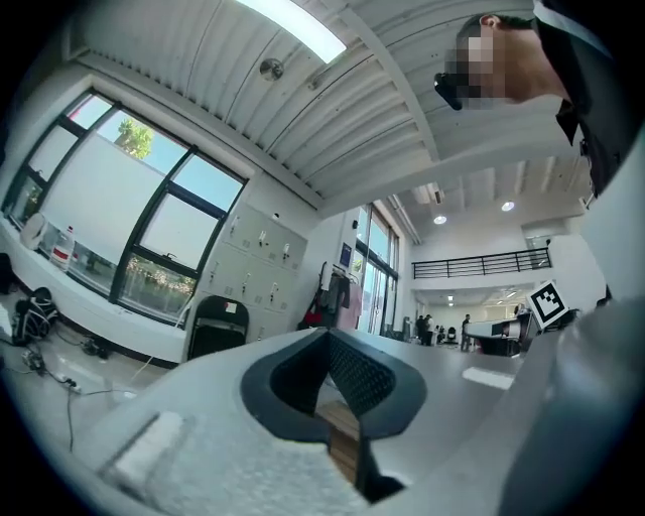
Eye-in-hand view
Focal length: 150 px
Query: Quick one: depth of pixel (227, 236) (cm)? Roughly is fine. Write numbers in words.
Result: one hundred sixteen centimetres
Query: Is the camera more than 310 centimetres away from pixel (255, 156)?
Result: no
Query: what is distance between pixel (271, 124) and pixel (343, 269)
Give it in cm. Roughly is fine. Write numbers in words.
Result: two hundred forty-one centimetres
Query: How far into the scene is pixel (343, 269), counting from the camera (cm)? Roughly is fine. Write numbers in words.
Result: two hundred sixty-eight centimetres
